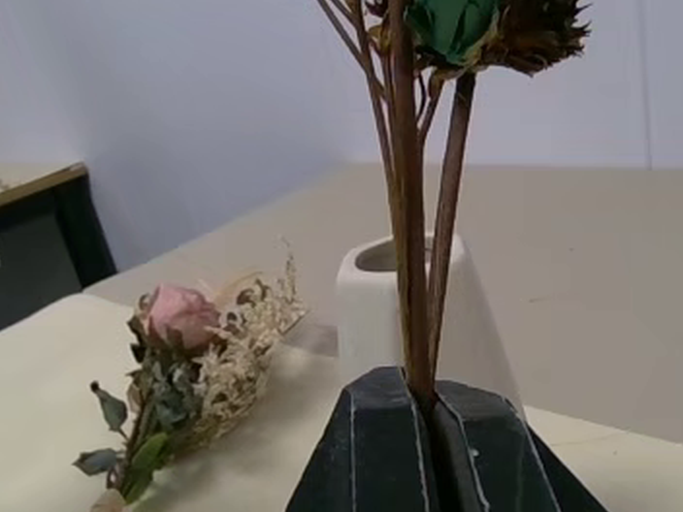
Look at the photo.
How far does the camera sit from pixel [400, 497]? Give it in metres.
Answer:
0.065 m
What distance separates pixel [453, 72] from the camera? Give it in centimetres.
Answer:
9.5 cm
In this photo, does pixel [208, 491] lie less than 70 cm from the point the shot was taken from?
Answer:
yes
